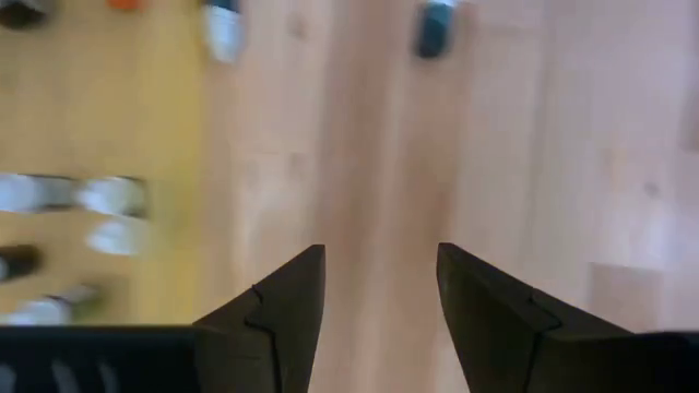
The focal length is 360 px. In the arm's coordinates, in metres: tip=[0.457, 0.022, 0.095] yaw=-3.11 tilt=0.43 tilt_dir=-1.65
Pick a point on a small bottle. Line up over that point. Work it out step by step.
Small bottle: at (20, 257)
Going straight down, the gripper lands at: (362, 245)
Offset right in the image ≈ -0.179 m
Offset up in the image ≈ -0.004 m
Image right, in the arm's axes = (cos(yaw), sin(yaw)) = (cos(-3.11), sin(-3.11)) = (-1.000, -0.032)
Image up, in the arm's axes = (-sin(yaw), cos(yaw)) = (0.032, -1.000)
Move = offset right * image right + offset up * image up = -0.179 * (-1.000, -0.032) + (-0.004) * (0.032, -1.000) = (0.179, 0.010) m
Target = tip + move = (0.457, 0.022) + (0.179, 0.010) = (0.636, 0.032) m
Length of the move = sqrt(0.179^2 + 0.010^2) = 0.179 m
Already lined up (within 0.02 m)? 0.179 >= 0.02, so no
